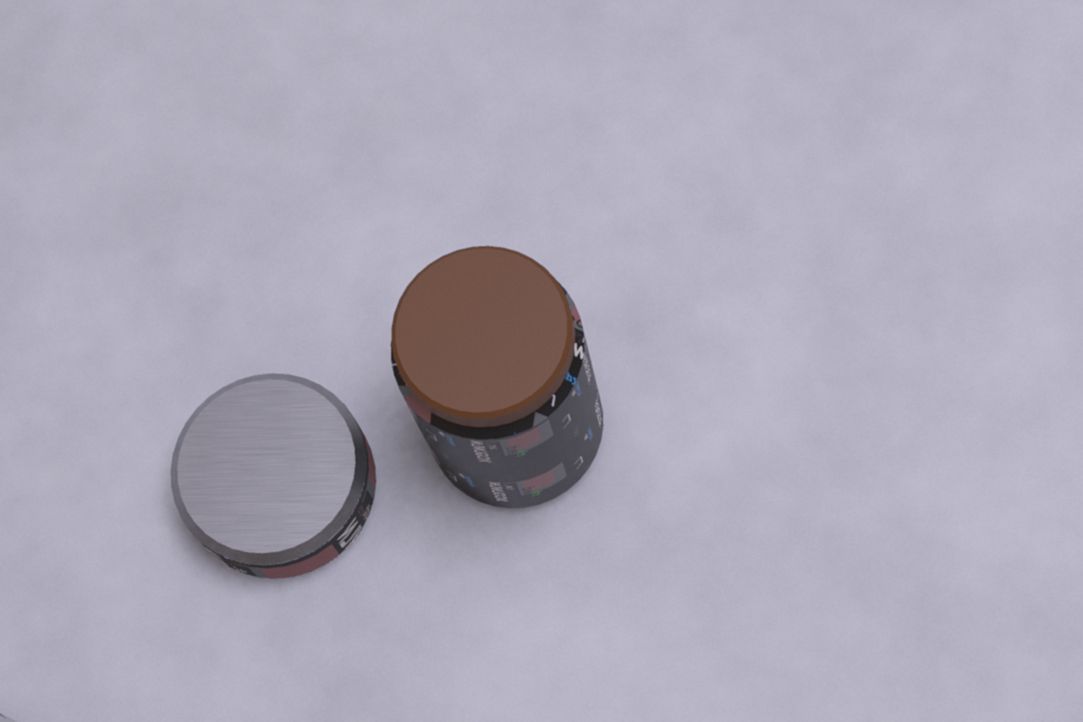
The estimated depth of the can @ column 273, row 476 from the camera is one hundred centimetres.
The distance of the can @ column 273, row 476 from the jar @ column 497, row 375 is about fourteen centimetres.
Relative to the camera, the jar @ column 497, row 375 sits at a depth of ninety centimetres.
